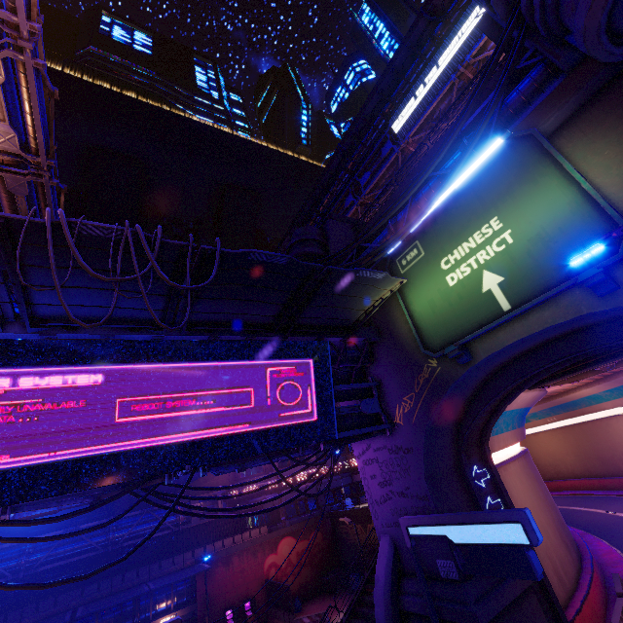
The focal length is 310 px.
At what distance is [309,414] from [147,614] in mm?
25151

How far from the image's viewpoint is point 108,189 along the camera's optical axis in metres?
59.2

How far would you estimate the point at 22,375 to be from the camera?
876 cm

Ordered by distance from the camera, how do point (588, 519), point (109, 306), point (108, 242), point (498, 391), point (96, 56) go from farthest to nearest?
1. point (96, 56)
2. point (588, 519)
3. point (498, 391)
4. point (109, 306)
5. point (108, 242)

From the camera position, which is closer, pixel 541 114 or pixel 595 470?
pixel 541 114

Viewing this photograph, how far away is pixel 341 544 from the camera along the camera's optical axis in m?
31.9

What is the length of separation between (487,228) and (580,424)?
4357 centimetres

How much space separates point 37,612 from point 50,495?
76.6 feet

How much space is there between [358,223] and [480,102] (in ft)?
38.5

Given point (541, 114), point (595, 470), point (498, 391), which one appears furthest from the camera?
point (595, 470)

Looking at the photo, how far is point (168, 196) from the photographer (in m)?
69.5

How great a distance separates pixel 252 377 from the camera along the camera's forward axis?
40.3ft

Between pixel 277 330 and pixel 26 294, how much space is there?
8291 millimetres

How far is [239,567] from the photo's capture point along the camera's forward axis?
27.8 meters

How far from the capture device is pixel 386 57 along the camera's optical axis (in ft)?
249

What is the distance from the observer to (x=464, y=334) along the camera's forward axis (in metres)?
12.3

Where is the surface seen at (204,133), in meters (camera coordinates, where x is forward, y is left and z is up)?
(67.19, 22.99, 38.32)

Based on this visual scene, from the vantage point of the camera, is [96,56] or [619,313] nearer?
[619,313]

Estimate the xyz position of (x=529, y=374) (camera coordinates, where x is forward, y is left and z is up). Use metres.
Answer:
(13.14, -9.18, -2.65)

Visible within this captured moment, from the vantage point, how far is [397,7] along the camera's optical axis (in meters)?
77.2

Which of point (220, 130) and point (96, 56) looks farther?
point (96, 56)

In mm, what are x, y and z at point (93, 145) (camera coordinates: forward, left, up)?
(57000, 39811, 30370)

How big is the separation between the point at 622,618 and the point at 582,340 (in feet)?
45.1
